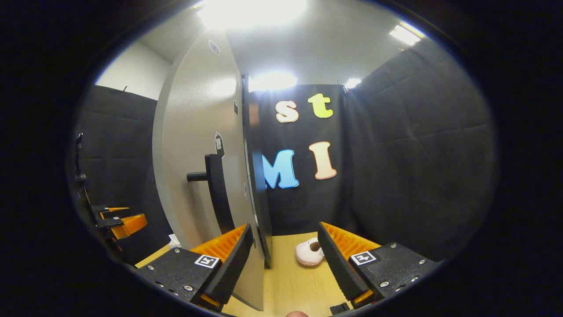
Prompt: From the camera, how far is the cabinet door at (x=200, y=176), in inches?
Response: 5.3 in

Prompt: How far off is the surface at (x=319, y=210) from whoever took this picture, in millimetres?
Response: 879 mm

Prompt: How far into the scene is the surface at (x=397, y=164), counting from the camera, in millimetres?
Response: 561 mm

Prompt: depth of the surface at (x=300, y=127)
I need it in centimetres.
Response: 101.2 cm

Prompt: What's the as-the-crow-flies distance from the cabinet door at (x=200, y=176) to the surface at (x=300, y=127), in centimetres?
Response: 95.7 cm

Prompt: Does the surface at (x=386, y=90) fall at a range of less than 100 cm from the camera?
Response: Yes

